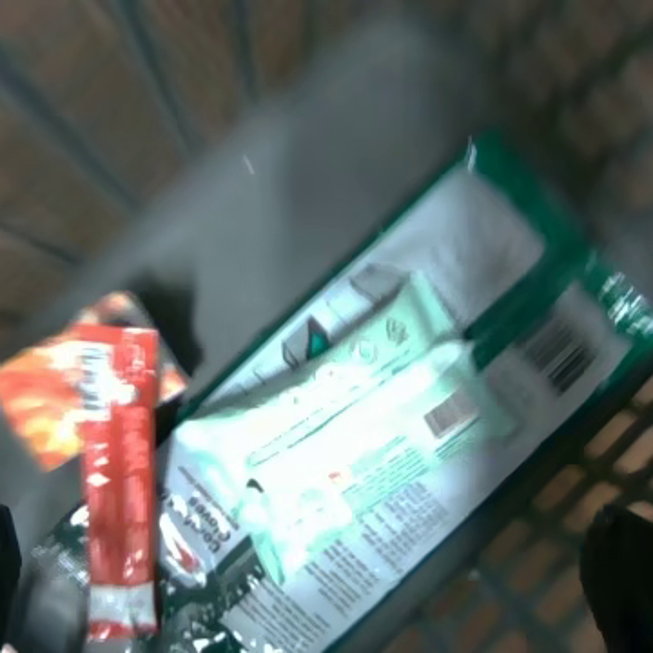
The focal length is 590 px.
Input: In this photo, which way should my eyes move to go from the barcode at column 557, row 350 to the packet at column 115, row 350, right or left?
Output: left
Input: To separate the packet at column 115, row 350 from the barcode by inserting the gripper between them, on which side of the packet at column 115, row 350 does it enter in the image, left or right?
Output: right
